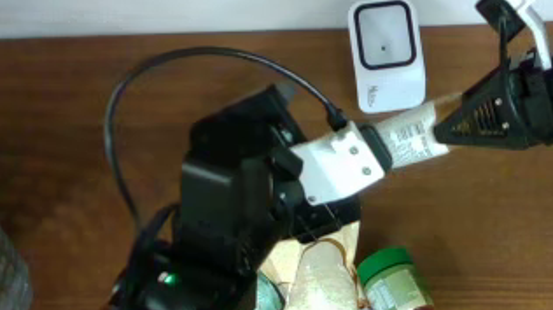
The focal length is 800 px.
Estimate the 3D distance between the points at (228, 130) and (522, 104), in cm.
25.4
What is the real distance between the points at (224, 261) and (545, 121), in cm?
29.4
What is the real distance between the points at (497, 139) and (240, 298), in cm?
27.6
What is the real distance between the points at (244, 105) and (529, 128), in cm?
23.6
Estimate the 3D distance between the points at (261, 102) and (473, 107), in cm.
17.9
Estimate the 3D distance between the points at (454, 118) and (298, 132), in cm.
14.0
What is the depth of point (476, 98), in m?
0.675
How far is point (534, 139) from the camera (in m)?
0.671
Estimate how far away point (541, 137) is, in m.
0.669
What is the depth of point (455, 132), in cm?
69.8
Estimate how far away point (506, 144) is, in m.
0.682
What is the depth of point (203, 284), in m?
0.529
